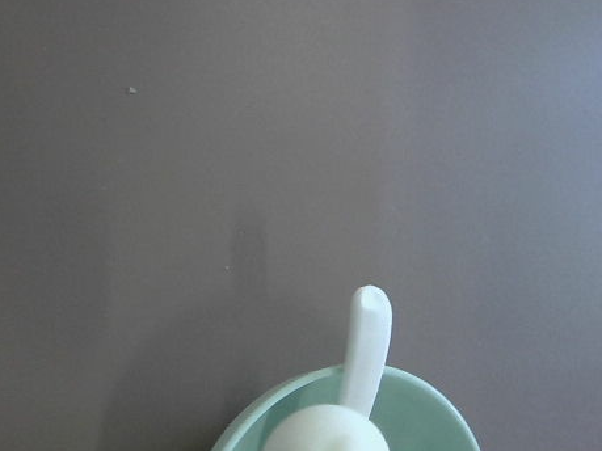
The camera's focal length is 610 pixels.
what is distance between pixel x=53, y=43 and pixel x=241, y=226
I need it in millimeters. Approx. 124 mm.
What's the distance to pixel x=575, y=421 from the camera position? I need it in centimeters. Approx. 38.0 cm.
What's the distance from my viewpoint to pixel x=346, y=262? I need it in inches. Approx. 12.9 in.
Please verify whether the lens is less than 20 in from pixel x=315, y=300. Yep.
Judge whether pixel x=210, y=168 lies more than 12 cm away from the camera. Yep.
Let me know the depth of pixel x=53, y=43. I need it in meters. Approx. 0.278 m.
